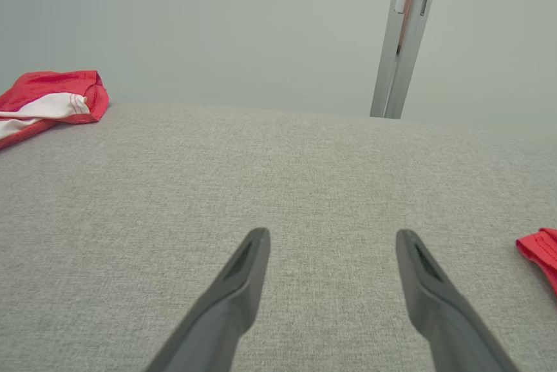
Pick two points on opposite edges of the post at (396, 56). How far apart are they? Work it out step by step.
True size ≈ 7.6 cm
Edge pixels: (381, 53), (415, 61)
Size in the image = √((415 − 381)² + (61 − 53)²) = 35 px
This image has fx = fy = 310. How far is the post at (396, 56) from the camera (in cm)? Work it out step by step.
Depth = focal length × true size ÷ size in the image = 310 × 7.6 ÷ 35 = 67.3 cm
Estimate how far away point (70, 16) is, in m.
0.58
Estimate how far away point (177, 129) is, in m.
0.34
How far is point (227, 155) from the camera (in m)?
0.30
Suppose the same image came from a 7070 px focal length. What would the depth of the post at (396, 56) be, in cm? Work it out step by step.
Depth = focal length × true size ÷ size in the image = 7070 × 7.6 ÷ 35 = 1535.2 cm
